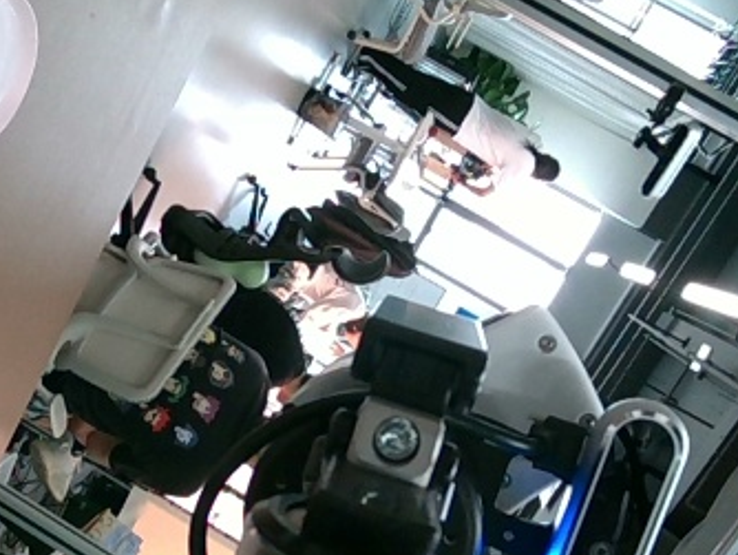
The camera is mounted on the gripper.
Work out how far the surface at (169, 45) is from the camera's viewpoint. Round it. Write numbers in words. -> one hundred thirty-four centimetres
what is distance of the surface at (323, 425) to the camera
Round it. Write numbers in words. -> thirty-two centimetres
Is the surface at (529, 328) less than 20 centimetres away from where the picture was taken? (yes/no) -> no
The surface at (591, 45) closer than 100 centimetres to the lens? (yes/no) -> no
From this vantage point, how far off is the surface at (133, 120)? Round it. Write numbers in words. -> one hundred thirty-four centimetres
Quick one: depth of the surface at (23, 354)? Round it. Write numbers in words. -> one hundred thirty-eight centimetres
